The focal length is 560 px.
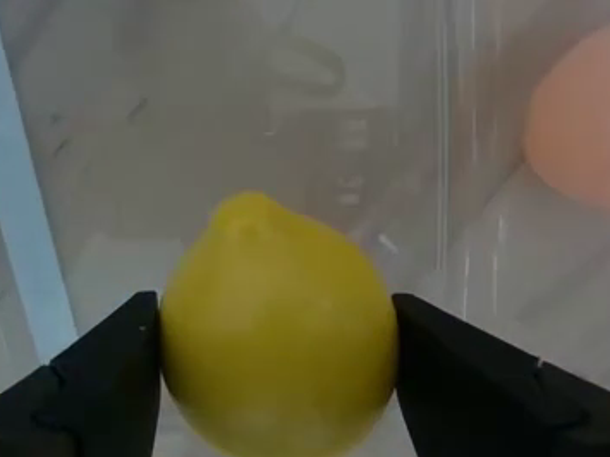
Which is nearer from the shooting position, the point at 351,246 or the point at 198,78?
the point at 351,246

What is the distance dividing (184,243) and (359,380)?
67 millimetres

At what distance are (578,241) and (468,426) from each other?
0.100 meters

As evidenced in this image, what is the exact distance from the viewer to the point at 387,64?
13.6 centimetres

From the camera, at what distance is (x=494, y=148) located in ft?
0.486

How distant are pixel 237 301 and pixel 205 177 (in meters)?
0.059

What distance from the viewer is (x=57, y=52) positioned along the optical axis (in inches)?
4.72

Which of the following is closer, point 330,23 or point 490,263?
point 330,23

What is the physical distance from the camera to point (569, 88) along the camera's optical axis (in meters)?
0.122

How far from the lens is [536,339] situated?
17.0 centimetres

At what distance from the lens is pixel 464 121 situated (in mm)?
144

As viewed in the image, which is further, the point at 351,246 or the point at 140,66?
the point at 140,66

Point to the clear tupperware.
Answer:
[186, 117]

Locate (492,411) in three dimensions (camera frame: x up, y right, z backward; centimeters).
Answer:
(-2.3, 2.3, -7.4)

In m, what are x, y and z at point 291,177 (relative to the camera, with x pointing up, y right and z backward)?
(0.013, -0.004, -0.140)

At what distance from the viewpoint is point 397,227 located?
0.492 ft

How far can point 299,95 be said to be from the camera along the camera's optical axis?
0.134 meters

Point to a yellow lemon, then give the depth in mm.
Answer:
[277, 354], 84 mm

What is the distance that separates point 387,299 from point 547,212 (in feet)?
0.259
